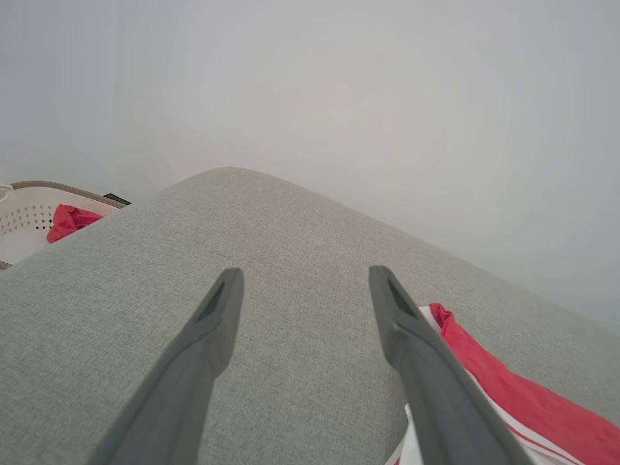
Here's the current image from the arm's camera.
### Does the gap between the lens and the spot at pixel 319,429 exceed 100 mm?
Yes

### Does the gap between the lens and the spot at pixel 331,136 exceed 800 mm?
No

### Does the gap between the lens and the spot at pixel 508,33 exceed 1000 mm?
No

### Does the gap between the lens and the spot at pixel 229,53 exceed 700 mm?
No

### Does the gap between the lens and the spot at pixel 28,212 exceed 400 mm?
Yes

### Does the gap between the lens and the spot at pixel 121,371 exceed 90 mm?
Yes

